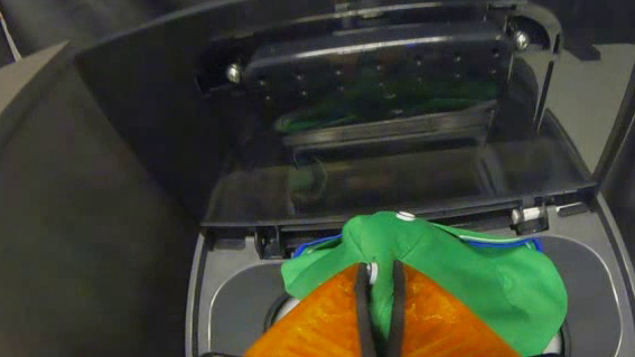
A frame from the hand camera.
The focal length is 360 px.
Say the depth of the washing machine at (615, 332). I need it in meters. Digits only. Answer: 0.194
Point (575, 256) is how far from the camera (meters)? Digits only. Answer: 0.250
Taking depth into account, what's the distance between the washing machine at (615, 332) and point (613, 153) (meters)? Digits only. Answer: 0.182
